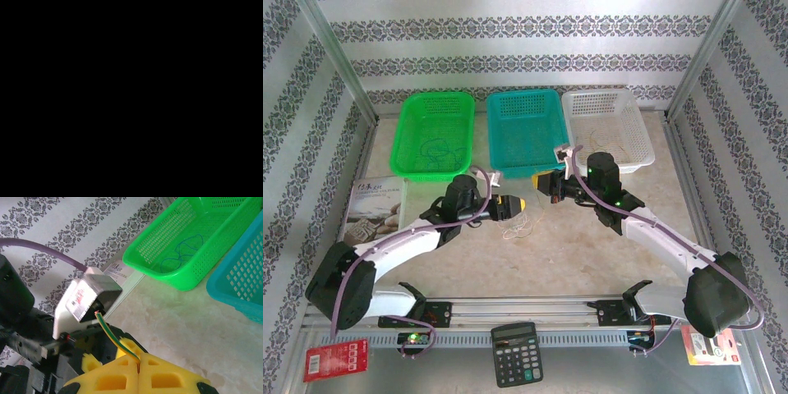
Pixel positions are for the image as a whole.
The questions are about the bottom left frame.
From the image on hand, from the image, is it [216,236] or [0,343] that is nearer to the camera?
[0,343]

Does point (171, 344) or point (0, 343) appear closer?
point (0, 343)

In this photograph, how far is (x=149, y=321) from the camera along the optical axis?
453mm

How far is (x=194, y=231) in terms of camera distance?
0.580 m

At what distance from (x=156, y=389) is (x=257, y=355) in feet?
0.957

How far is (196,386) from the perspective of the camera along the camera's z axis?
2.38 inches

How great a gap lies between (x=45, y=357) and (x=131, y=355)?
0.107 m

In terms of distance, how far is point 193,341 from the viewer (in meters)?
0.352

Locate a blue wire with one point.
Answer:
(180, 257)

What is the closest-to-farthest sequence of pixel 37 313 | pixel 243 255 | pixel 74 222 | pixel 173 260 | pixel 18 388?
pixel 37 313 → pixel 243 255 → pixel 18 388 → pixel 173 260 → pixel 74 222

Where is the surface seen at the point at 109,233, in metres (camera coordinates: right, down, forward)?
(-0.088, -0.243, 0.717)

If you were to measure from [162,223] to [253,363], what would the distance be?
458 mm

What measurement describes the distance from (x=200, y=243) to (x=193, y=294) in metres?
0.185

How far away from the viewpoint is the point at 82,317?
0.515ft

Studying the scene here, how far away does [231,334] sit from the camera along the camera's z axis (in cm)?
31.8

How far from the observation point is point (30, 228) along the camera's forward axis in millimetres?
592

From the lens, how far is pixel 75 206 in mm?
628

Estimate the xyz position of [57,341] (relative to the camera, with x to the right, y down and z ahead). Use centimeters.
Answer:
(-7.1, 4.4, 17.4)
